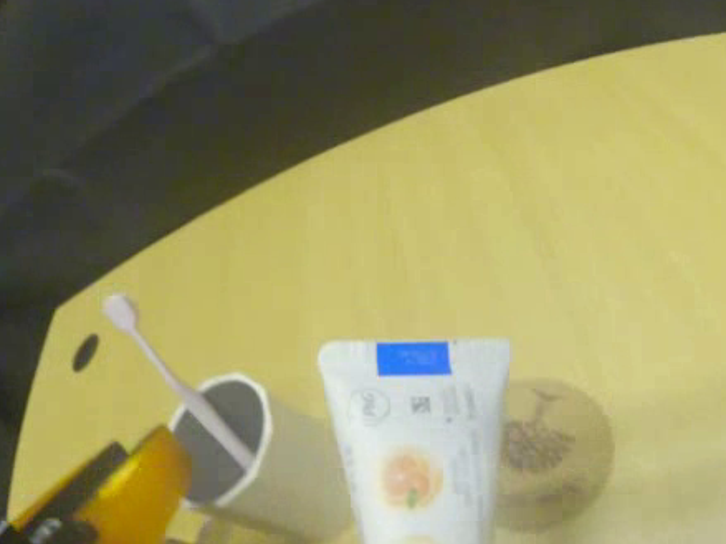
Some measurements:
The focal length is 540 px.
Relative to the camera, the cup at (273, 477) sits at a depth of 23.3 cm.
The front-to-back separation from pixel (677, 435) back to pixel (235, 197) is 41.0 cm.
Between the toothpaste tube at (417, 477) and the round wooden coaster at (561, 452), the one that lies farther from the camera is the round wooden coaster.
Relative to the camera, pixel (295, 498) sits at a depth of 24.5 cm.
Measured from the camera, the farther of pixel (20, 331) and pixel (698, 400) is pixel (20, 331).
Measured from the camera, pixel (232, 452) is 24.3 cm away.
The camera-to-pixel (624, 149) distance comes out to 37.5 cm.
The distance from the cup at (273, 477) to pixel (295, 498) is 2.4 cm.
